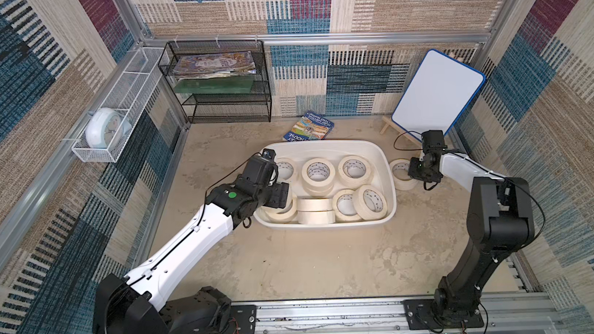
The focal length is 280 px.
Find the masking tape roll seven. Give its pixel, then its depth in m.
(313, 204), 0.882 m
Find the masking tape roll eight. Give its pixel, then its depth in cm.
(304, 216), 85.2 cm
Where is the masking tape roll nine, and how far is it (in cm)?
(344, 210), 94.3 cm
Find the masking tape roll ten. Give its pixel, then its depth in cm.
(369, 203), 95.9 cm
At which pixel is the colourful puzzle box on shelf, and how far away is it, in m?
(191, 65), 0.860 m
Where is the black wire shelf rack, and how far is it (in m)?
(217, 81), 1.025 m
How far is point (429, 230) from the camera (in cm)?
90.9
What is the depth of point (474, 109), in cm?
110.8
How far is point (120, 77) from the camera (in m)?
0.810
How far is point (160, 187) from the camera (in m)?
1.073
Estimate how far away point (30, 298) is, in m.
0.564
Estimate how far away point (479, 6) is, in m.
0.914
